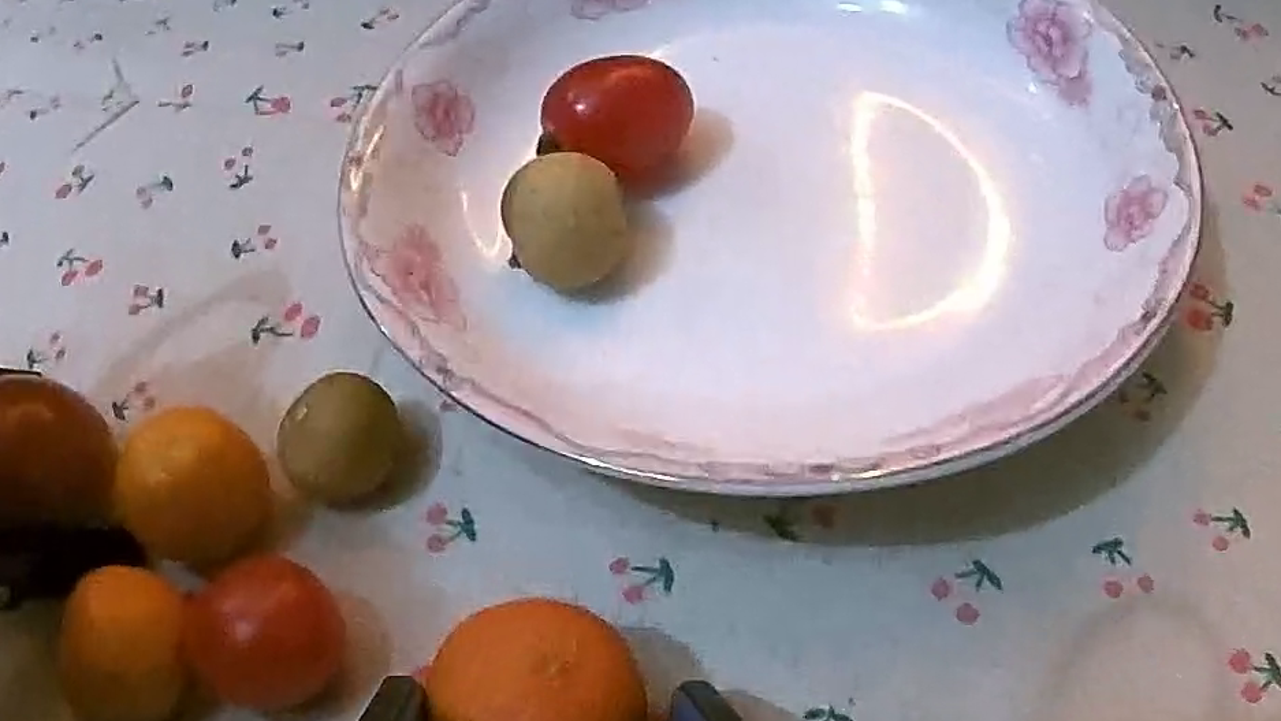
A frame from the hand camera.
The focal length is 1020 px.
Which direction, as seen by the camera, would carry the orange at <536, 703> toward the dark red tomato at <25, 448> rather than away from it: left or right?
left

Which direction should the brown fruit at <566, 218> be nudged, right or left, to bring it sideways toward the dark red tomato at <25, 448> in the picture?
left

